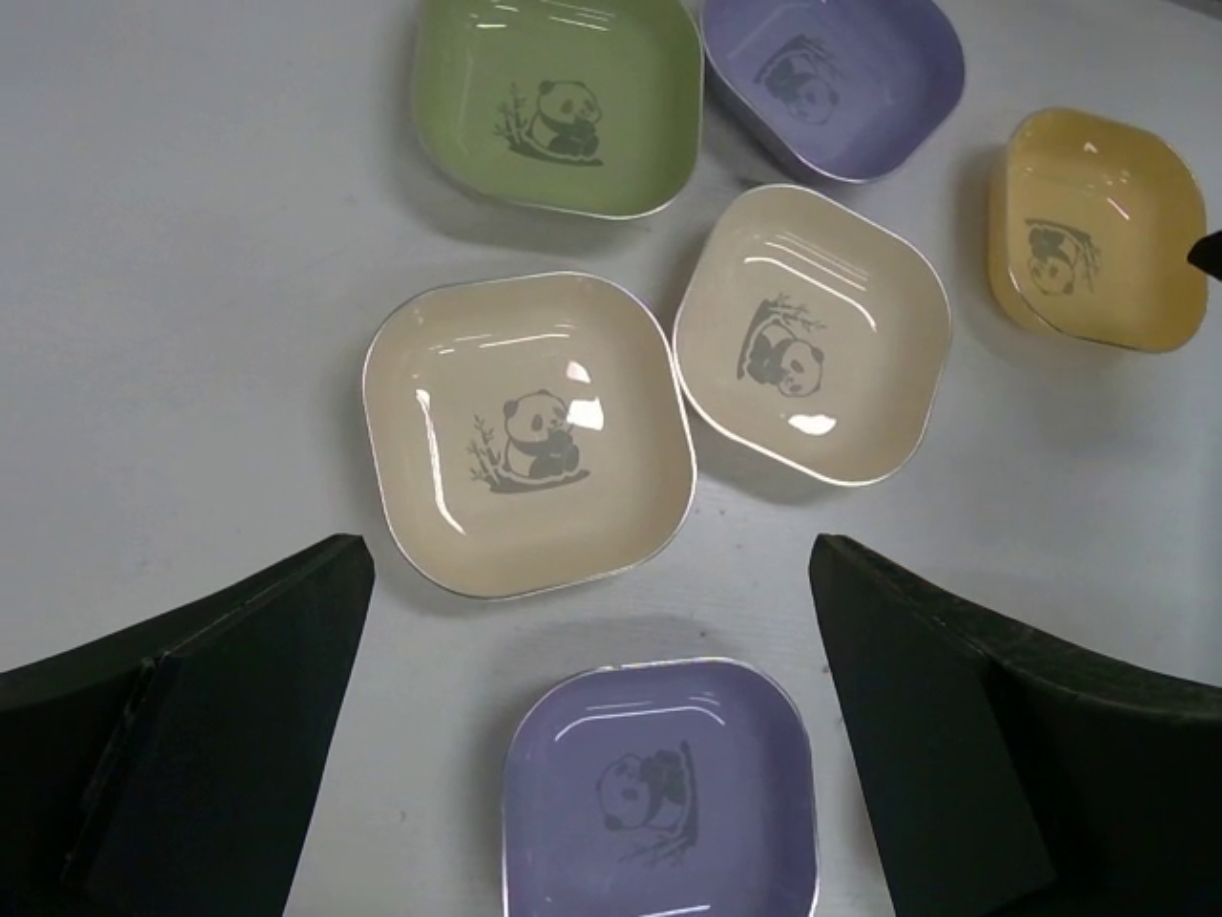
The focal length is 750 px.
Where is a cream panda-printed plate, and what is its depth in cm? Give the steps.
Position in the image: (531, 440)
Edges: (375, 463), (680, 402)
Size in pixels = √((680 − 375)² + (463 − 402)²) = 311 px
Real size ≈ 14.8 cm
Distance from the camera = focal length × real size ÷ size in pixels = 750 × 14.8 ÷ 311 = 35.7 cm
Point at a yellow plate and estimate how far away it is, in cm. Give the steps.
Position in the image: (1096, 209)
Edges: (1081, 337), (1121, 125)
Size in pixels = √((1121 − 1081)² + (337 − 125)²) = 216 px
Real size ≈ 13.2 cm
Distance from the camera = focal length × real size ÷ size in pixels = 750 × 13.2 ÷ 216 = 45.8 cm
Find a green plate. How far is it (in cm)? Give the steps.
Position in the image: (558, 106)
Edges: (415, 108), (699, 108)
Size in pixels = 699 − 415 = 284 px
Real size ≈ 14.4 cm
Distance from the camera = focal length × real size ÷ size in pixels = 750 × 14.4 ÷ 284 = 38.0 cm
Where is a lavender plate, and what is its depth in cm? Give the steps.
Position in the image: (659, 784)
Edges: (505, 788), (812, 788)
Size in pixels = 812 − 505 = 307 px
Real size ≈ 14.5 cm
Distance from the camera = focal length × real size ÷ size in pixels = 750 × 14.5 ÷ 307 = 35.4 cm
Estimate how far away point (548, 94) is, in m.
0.396
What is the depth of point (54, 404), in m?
0.323
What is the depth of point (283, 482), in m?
0.340
